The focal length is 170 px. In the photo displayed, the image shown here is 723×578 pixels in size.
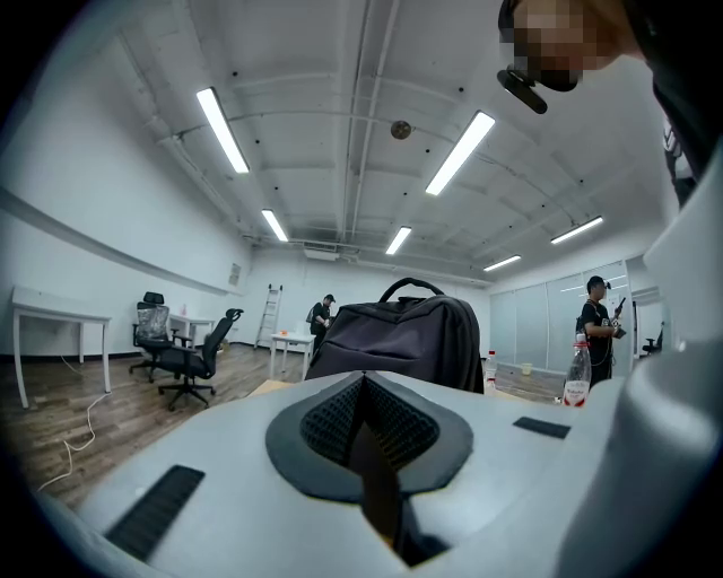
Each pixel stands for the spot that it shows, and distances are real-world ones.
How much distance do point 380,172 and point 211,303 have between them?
452.3 centimetres

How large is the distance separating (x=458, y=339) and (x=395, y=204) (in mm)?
3858

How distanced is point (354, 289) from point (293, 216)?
2.558m

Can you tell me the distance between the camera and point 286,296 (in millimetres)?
4652

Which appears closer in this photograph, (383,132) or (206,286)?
(383,132)

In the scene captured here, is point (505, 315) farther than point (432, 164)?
Yes

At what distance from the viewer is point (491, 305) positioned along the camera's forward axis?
514.3cm

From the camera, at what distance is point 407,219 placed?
3922 mm

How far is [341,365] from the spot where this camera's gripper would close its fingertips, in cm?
18.4

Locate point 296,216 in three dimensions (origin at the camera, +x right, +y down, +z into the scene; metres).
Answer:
(-1.614, -1.780, 3.885)

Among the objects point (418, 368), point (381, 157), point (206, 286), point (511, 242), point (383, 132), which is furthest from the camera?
point (511, 242)

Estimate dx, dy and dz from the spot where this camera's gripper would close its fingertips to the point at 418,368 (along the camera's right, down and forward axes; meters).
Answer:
(0.069, 0.057, 0.106)

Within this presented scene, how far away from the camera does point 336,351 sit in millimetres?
294

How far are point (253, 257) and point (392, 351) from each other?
5707 mm

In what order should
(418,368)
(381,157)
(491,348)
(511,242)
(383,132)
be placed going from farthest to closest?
(491,348) > (511,242) > (381,157) > (383,132) > (418,368)

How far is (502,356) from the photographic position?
14.289 ft

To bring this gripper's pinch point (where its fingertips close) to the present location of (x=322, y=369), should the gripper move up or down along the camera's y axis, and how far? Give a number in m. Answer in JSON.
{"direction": "down", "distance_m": 0.097}

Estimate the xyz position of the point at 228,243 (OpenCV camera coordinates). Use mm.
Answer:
(-3312, -1121, 3557)

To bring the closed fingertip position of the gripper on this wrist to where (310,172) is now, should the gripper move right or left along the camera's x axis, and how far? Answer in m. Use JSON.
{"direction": "left", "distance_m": 0.923}

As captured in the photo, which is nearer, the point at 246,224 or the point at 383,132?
the point at 383,132

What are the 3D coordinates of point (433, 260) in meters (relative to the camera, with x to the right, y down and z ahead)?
(2.207, -0.874, 5.059)

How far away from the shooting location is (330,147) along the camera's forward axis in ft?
7.032

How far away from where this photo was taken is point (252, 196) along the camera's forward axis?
9.807ft

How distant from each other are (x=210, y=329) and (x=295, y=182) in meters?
3.506

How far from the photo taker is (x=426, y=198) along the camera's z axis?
126.25 inches

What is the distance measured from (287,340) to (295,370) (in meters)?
1.232

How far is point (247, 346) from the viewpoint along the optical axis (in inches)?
166.99
